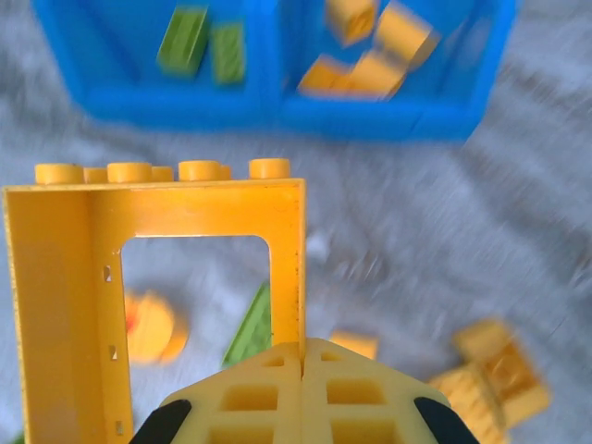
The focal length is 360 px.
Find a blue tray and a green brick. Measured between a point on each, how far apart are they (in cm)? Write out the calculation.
Blue tray: pixel (104, 41), depth ≈ 28.7 cm
Green brick: pixel (183, 43), depth ≈ 32.8 cm
Offset across the image ≈ 5.4 cm
Depth offset = 32.8 - 28.7 = 4.1 cm
Straight-line distance = √(offset across the image² + depth offset²) = √(5.4² + 4.1²) = 6.8 cm
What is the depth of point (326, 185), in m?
0.299
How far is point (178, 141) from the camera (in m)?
0.322
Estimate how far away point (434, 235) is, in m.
0.278
